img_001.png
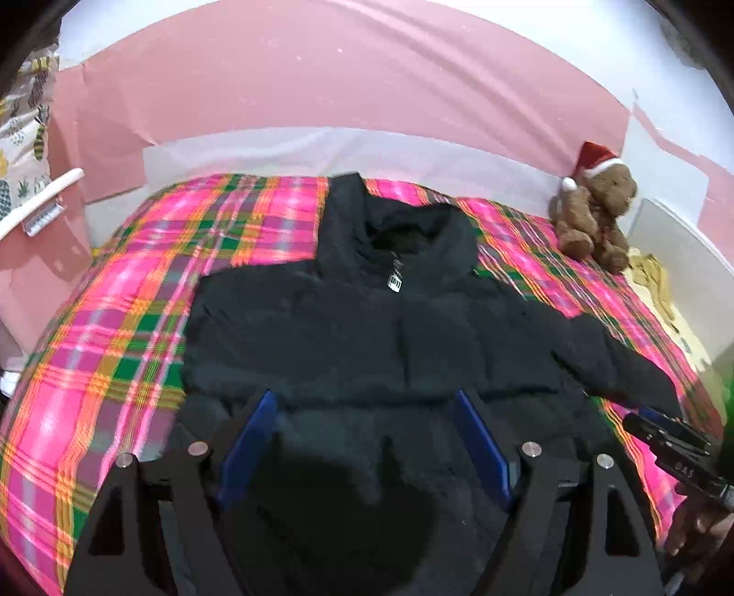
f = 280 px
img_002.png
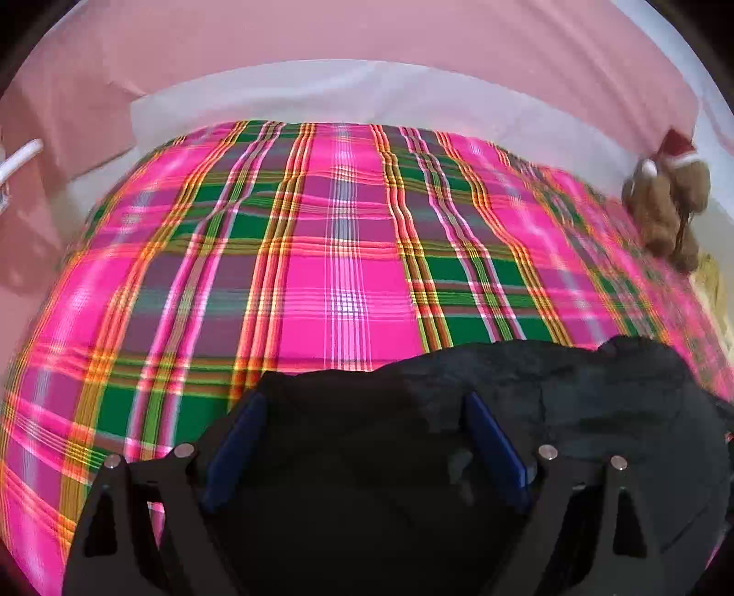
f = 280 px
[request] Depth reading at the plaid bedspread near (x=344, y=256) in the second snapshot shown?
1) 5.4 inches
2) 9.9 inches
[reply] 2)
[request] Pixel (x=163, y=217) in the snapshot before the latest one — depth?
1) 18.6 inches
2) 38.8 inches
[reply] 1)
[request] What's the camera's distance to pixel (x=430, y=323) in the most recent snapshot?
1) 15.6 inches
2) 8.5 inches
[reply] 2)
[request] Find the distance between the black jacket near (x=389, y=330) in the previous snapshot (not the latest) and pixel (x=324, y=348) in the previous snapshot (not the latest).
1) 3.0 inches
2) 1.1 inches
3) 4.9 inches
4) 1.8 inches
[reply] 1)
